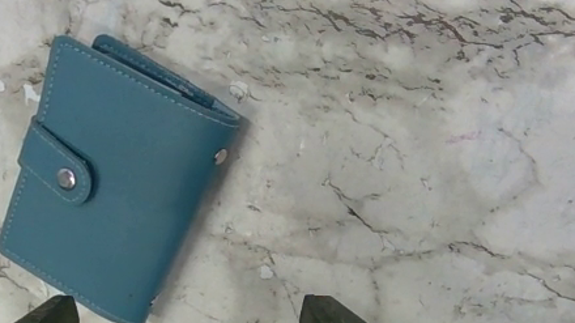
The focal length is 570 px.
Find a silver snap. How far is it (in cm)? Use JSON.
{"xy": [67, 181], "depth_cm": 23.1}
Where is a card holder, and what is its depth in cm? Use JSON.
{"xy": [128, 137], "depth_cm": 22.1}
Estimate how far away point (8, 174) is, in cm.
27.4
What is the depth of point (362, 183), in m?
0.209
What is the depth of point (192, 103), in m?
0.208
